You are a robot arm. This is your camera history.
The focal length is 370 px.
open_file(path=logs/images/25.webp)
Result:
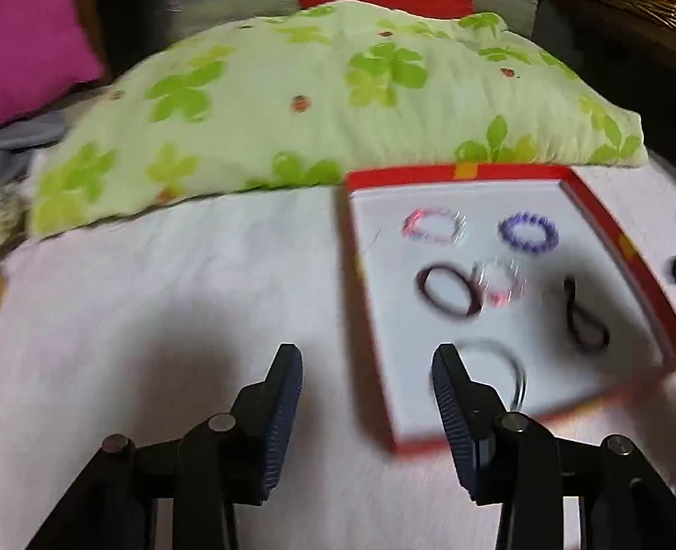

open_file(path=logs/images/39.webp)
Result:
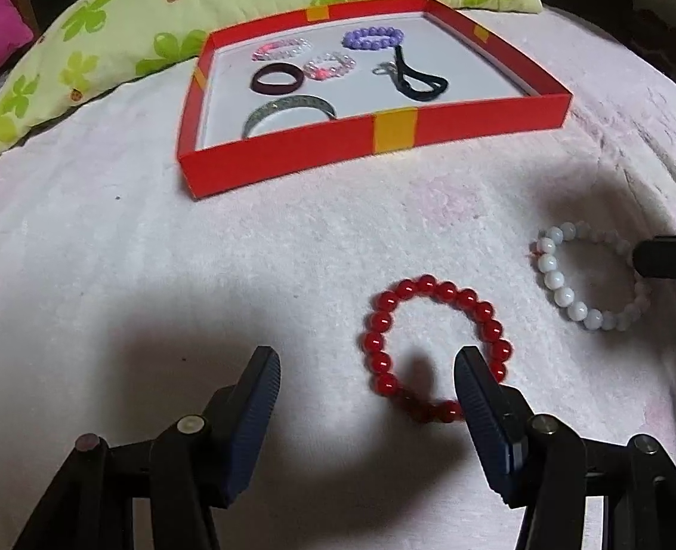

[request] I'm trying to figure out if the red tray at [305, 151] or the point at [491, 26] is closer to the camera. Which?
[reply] The red tray at [305, 151].
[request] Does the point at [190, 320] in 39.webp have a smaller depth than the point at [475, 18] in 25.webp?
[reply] Yes.
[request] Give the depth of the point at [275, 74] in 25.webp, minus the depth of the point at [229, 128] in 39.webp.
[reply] 10.7 centimetres.
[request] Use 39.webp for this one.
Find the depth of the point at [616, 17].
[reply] 52.7 centimetres.
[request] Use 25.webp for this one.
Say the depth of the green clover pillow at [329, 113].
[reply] 35.1 centimetres.
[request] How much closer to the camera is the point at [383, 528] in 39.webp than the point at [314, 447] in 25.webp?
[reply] 10.1 centimetres.
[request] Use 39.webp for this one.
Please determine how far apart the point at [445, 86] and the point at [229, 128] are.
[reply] 16.1 centimetres.
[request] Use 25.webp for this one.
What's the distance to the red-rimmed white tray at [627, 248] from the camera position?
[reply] 27.5 centimetres.
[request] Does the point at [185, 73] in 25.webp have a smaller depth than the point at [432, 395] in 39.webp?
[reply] No.
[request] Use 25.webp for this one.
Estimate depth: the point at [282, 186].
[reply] 38.5 centimetres.
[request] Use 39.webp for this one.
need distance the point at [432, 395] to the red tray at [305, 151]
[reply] 14.4 centimetres.
